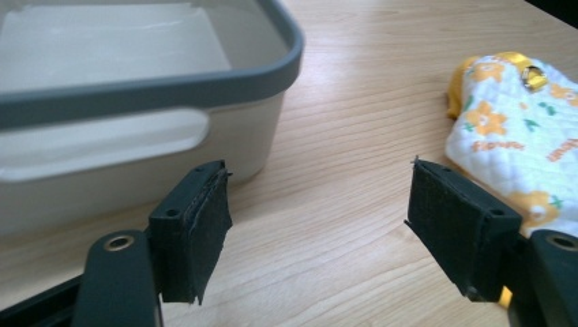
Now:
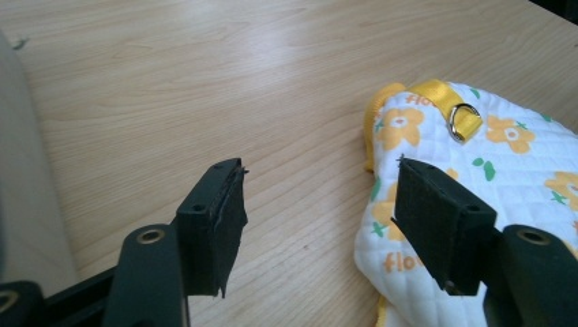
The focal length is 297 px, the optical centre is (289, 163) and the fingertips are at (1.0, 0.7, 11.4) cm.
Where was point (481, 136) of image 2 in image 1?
[546, 93]
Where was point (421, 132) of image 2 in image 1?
[503, 76]
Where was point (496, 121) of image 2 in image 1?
[558, 88]
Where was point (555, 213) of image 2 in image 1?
out of view
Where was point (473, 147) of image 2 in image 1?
[539, 97]
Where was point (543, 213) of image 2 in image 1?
out of view
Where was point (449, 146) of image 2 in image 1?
[521, 91]
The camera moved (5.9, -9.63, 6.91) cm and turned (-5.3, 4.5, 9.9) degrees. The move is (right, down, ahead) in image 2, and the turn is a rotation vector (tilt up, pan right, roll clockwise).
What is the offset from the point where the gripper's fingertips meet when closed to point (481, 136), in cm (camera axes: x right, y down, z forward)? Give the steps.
Match in image 1: (546, 93)
Lens distortion: small
Corrected for the turn = (546, 93) rotated by (5.3, -4.5, -9.9) degrees = (498, 28)
Shift in y = 28 − 136 = -108 px
Pixels from centre = 28 − 163 = -135 px
Depth = (focal length × move down − pixels from centre × move ahead) / shift = (297 × (-9.63) − (-135) × 6.91) / (-108) = (-2860.11 − (-932.85)) / (-108) = -1927.26 / (-108) = 17.8 cm
Right of the camera = (x − centre x) × depth / focal length = (481 − 289) × 17.8 / 297 = 11.5 cm
Down from the camera = (y − centre y) × depth / focal length = (136 − 163) × 17.8 / 297 = -1.6 cm
Offset = (right, down, depth) − fingertips = (11.5, -1.6, 17.8) − (1.0, 0.7, 11.4) = (10.5, -2.3, 6.4) cm
Is that point where the fingertips would close? no
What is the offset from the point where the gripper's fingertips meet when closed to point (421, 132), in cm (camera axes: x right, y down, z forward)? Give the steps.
Match in image 1: (503, 76)
Lens distortion: small
Corrected for the turn = (503, 76) rotated by (5.3, -4.5, -9.9) degrees = (457, 17)
Shift in y = 17 − 132 = -115 px
Pixels from centre = 17 − 163 = -146 px
Depth = (focal length × move down − pixels from centre × move ahead) / shift = (297 × (-9.63) − (-146) × 6.91) / (-115) = (-2860.11 − (-1008.86)) / (-115) = -1851.25 / (-115) = 16.1 cm
Right of the camera = (x − centre x) × depth / focal length = (421 − 289) × 16.1 / 297 = 7.2 cm
Down from the camera = (y − centre y) × depth / focal length = (132 − 163) × 16.1 / 297 = -1.7 cm
Offset = (right, down, depth) − fingertips = (7.2, -1.7, 16.1) − (1.0, 0.7, 11.4) = (6.2, -2.4, 4.7) cm
Is that point where the fingertips would close? no
